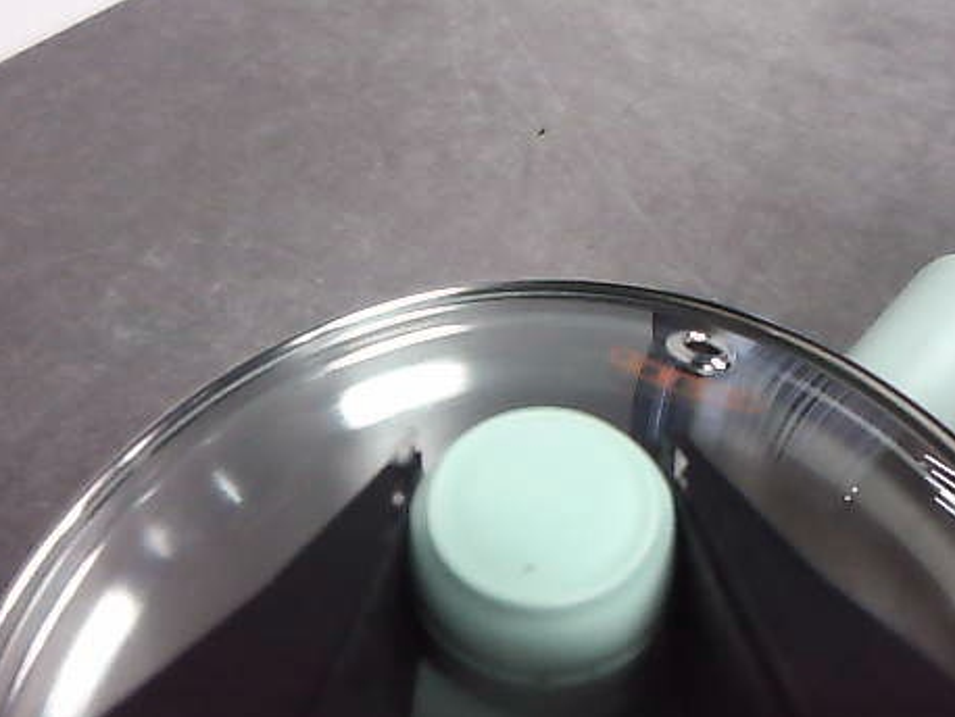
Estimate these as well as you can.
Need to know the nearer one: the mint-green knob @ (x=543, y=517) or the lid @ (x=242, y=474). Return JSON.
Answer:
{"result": "mint-green knob"}
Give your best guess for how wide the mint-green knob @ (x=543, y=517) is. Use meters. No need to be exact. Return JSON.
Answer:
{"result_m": 0.03}
